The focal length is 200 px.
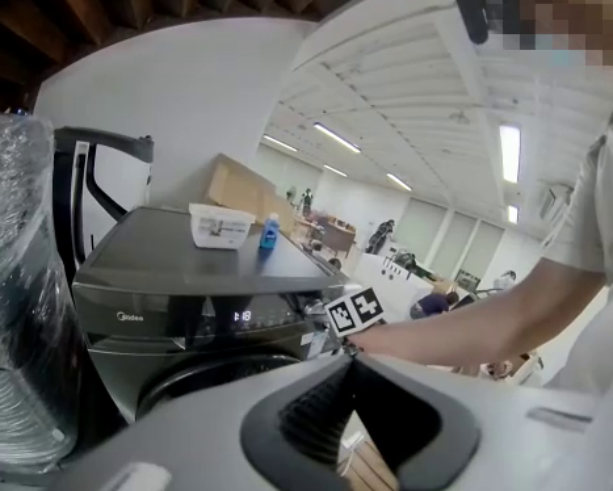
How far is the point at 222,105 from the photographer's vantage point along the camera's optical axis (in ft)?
4.516

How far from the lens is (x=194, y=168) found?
4.768 feet

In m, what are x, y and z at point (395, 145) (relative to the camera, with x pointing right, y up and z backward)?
(1.658, 2.003, -3.393)

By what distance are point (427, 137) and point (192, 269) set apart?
3496mm

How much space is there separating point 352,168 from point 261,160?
302.5 centimetres

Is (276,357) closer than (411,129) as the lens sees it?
Yes

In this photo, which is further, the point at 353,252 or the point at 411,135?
the point at 353,252

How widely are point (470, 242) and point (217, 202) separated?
5255 mm

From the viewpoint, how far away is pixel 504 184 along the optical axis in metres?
2.309

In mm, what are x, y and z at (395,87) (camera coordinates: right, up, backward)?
(943, 1886, -1831)

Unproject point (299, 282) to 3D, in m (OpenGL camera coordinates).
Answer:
(-0.017, -0.092, -0.484)

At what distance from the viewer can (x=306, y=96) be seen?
9.979 ft

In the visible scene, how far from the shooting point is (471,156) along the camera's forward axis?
2295 mm

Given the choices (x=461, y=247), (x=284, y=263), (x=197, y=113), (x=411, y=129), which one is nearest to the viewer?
(x=284, y=263)

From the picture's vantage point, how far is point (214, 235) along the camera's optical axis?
1.654 ft

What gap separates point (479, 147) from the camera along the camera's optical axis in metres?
1.958

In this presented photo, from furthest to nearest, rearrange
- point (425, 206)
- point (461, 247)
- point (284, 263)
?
point (425, 206) → point (461, 247) → point (284, 263)

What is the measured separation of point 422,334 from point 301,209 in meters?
5.747

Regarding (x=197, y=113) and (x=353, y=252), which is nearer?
(x=197, y=113)

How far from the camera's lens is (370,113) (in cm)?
270.4

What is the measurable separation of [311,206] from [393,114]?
3692mm

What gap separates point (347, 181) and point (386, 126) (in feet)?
8.817

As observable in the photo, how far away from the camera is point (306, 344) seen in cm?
52.2
